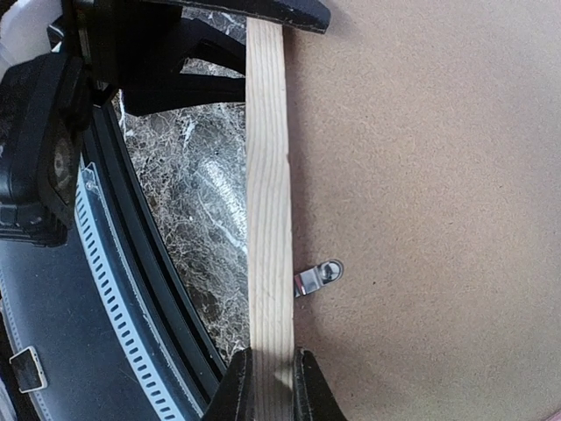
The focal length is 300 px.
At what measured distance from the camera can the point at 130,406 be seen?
0.29m

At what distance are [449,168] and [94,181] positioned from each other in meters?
0.38

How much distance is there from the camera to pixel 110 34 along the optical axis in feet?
0.28

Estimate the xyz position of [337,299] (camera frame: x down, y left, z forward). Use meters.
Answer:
(0.031, -0.023, 0.102)

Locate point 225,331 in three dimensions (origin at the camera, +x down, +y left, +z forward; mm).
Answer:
(110, 43, 258)

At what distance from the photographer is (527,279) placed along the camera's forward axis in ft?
0.35

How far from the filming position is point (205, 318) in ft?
0.87

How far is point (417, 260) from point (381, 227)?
0.067 ft

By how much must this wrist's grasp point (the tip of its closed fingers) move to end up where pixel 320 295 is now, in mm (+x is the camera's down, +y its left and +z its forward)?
(-22, -16, 8)

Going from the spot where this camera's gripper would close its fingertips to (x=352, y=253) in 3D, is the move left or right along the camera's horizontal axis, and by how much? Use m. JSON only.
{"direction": "right", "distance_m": 0.028}

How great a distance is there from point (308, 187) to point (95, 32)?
3.96 inches

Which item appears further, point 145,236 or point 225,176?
point 145,236

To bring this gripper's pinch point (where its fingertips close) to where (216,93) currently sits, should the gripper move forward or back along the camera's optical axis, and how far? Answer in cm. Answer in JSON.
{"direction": "forward", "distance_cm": 3.2}

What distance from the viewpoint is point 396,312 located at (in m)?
0.10

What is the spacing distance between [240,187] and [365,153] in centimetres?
16.9

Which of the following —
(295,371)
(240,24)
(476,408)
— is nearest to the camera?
(295,371)

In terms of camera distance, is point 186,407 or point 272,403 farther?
point 186,407

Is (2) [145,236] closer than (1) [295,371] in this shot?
No

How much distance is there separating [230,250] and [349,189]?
175mm

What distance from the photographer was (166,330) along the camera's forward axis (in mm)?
281

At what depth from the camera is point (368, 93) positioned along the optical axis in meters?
0.11

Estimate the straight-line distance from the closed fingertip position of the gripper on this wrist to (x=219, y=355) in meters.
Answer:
0.19

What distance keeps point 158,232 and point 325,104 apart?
239mm

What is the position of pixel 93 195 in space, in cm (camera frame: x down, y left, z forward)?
(-2.0, 22.8, 33.6)

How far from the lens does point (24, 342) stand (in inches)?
15.84

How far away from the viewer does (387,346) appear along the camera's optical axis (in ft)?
0.33

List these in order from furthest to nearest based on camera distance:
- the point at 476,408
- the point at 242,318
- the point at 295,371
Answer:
the point at 242,318 > the point at 476,408 > the point at 295,371
